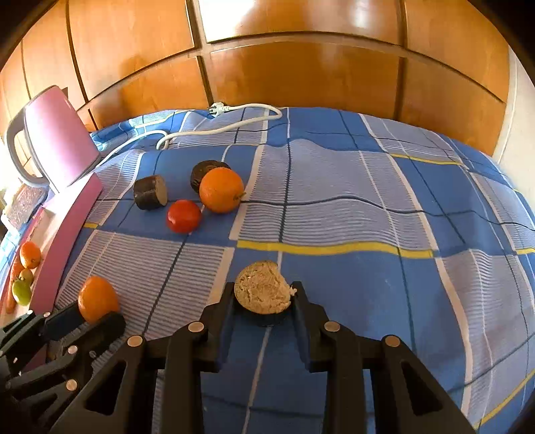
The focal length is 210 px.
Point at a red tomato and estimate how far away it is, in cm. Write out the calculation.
Position in the image: (184, 214)
Edges: (184, 199), (184, 233)
Size in the image = 233 - 199 = 34 px
True size ≈ 2.7 cm
Distance = focal length · true size / size in the image = 210 · 2.7 / 34 = 16.7 cm
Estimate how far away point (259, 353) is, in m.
0.098
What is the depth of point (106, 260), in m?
0.151
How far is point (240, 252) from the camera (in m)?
0.146
